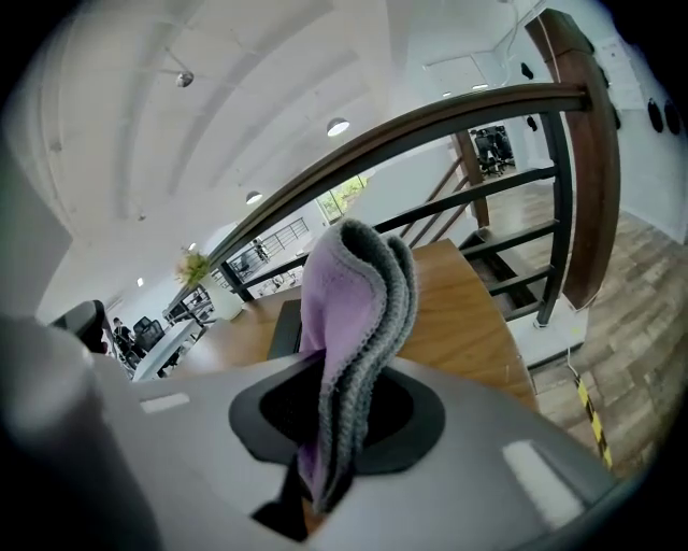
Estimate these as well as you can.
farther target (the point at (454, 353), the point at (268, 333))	the point at (268, 333)
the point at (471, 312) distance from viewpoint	0.2 m
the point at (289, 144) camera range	4.2 m
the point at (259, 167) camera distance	4.5 m
